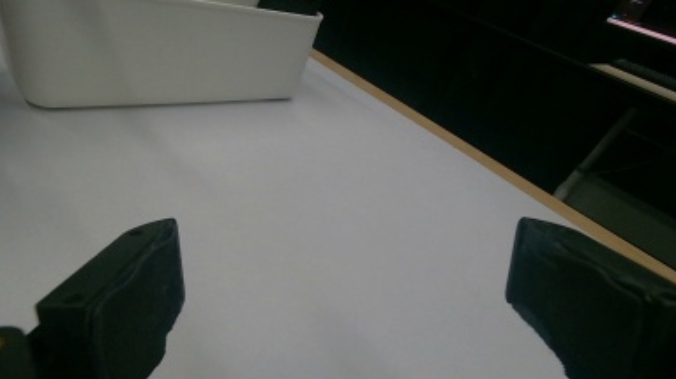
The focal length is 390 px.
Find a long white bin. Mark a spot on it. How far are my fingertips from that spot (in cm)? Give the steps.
Where the fingertips would meet: at (342, 233), depth ≈ 11.2 cm
Long white bin: at (97, 52), depth ≈ 28.5 cm
Forward = object depth − fingertip depth = 28.5 − 11.2 = 17.3 cm
Right of the fingertips ≈ -16.9 cm
Down from the fingertips ≈ -12.6 cm
Straight-line distance = √(forward² + right² + down²) = √(17.3² + (-16.9)² + (-12.6)²) = 27.3 cm
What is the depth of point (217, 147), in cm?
32.5
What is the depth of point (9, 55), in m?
0.27
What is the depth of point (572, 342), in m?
0.08
